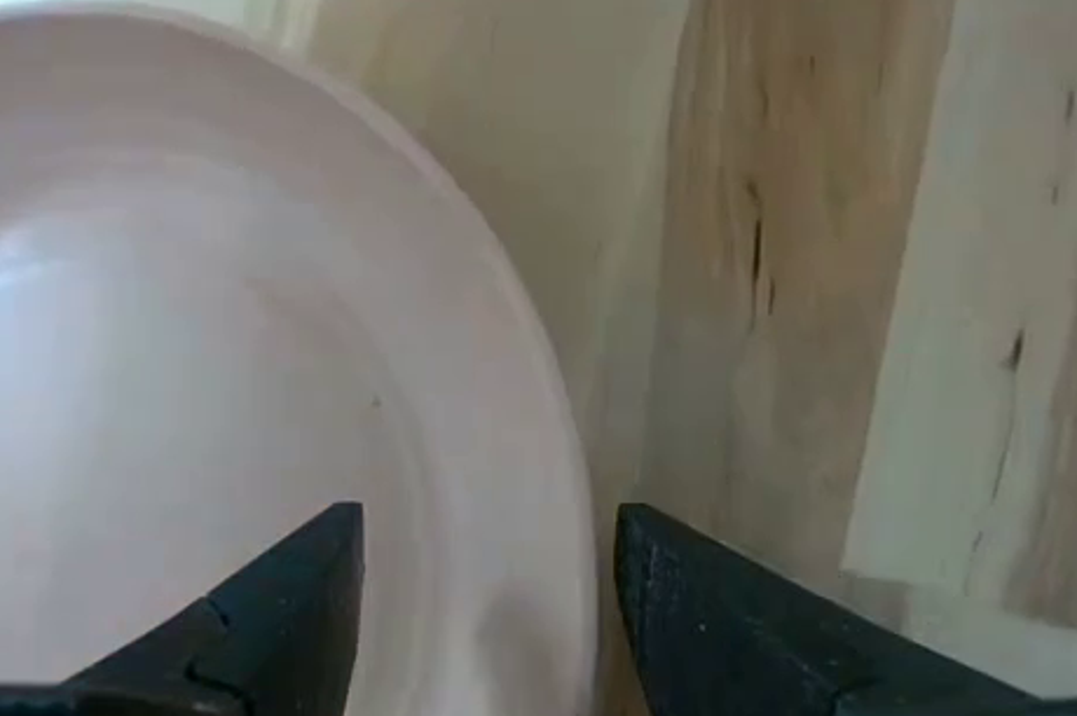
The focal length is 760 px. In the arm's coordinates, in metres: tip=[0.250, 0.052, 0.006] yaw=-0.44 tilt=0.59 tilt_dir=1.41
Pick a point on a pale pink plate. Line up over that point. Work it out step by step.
Pale pink plate: pixel (78, 401)
Where the gripper would land: (509, 542)
Gap right in the picture ≈ -0.079 m
Gap up in the picture ≈ 0.027 m
Picture right, in the arm's axes = (cos(yaw), sin(yaw)) = (cos(-0.44), sin(-0.44)) = (0.905, -0.426)
Picture up, in the arm's axes = (-sin(yaw), cos(yaw)) = (0.426, 0.905)
Move = gap right * picture right + gap up * picture up = -0.079 * (0.905, -0.426) + 0.027 * (0.426, 0.905) = (-0.060, 0.058) m
New position = tip + move = (0.250, 0.052) + (-0.060, 0.058) = (0.190, 0.110) m
Length of the move = sqrt((-0.060)^2 + 0.058^2) = 0.083 m
Lined up before moving (within 0.02 m)? 0.083 >= 0.02, so no
